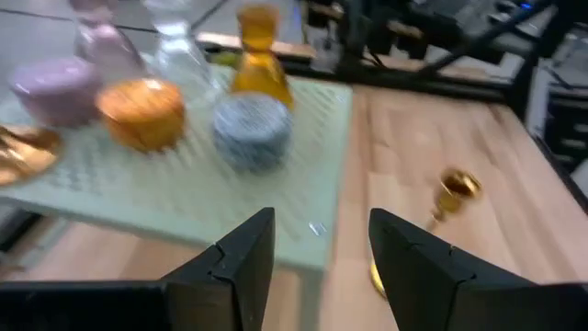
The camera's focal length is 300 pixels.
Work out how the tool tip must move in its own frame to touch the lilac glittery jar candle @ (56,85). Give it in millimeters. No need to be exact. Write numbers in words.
Left two hundred five millimetres / up thirty-six millimetres / forward one hundred forty-nine millimetres.
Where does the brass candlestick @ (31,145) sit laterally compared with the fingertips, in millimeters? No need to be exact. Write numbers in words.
Left two hundred fourteen millimetres.
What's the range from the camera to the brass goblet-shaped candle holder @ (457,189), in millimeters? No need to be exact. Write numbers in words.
Two hundred forty-eight millimetres.
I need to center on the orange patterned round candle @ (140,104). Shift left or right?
Left.
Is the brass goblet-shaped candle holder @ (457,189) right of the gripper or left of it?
Right.
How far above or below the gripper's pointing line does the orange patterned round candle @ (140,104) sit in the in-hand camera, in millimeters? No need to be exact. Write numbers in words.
Up twenty-one millimetres.
